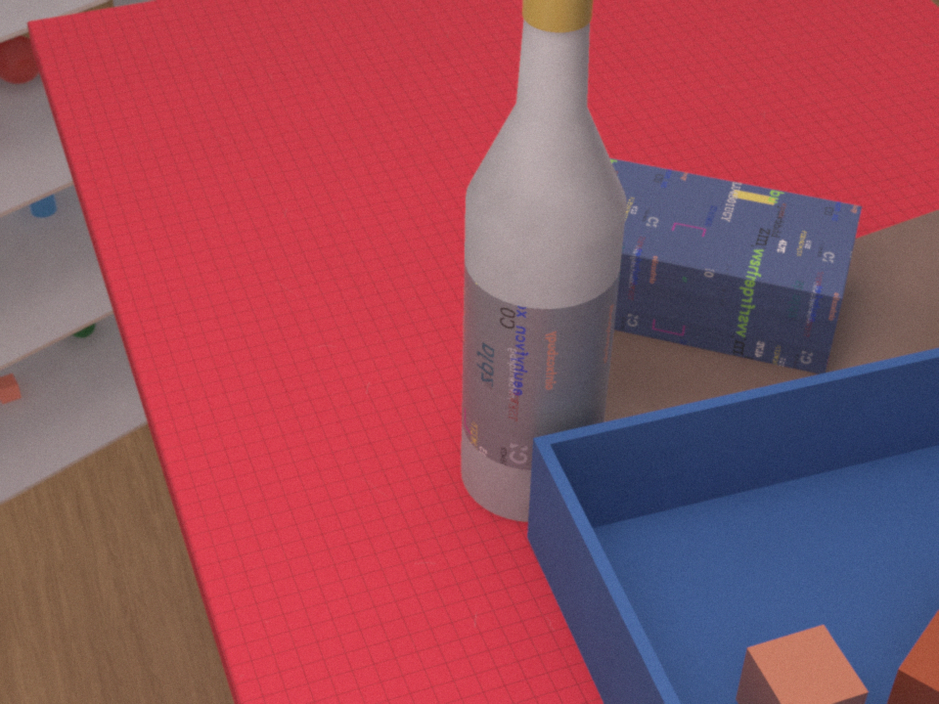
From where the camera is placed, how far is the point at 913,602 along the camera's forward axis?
2.585 feet

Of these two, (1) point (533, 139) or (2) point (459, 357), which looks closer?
(1) point (533, 139)

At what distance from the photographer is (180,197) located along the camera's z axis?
1041 millimetres

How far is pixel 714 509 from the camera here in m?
0.833

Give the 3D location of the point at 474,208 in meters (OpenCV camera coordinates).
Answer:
(0.002, -0.066, 0.719)

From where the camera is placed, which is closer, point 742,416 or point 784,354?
point 742,416

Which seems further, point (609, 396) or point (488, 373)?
point (609, 396)

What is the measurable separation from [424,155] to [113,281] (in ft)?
0.781

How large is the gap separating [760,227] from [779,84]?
271mm

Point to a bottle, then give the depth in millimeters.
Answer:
[538, 266], 711 millimeters

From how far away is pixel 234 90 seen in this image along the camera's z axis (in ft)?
3.738

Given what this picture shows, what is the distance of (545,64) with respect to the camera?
66.6 cm

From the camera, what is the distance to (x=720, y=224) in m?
0.925

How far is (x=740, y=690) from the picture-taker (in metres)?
0.734

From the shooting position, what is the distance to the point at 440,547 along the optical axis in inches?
32.17

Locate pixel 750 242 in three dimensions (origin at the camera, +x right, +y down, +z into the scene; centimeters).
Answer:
(16.5, -6.4, 91.2)

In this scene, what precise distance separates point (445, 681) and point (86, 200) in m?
0.456

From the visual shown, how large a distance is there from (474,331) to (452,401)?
143 mm
